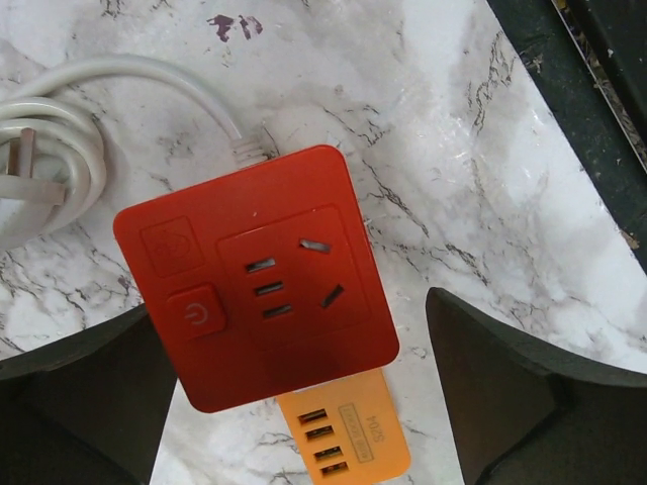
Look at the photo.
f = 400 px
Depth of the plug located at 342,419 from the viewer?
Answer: Somewhere near 18 centimetres.
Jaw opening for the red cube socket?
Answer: That'd be about 6 centimetres.
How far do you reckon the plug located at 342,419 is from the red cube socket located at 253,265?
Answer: Somewhere around 11 centimetres.
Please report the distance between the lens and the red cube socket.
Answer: Roughly 10 centimetres from the viewpoint.
